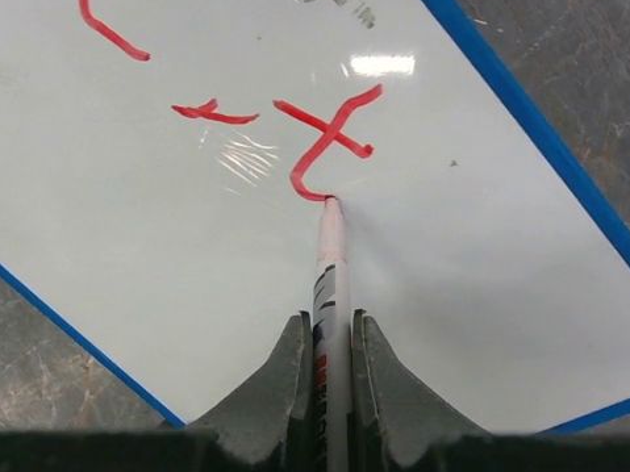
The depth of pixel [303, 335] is 5in.
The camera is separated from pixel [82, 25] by 7in.
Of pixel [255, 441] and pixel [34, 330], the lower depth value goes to pixel [255, 441].
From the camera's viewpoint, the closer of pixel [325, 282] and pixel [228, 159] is pixel [325, 282].
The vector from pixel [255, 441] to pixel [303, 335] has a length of 2in.
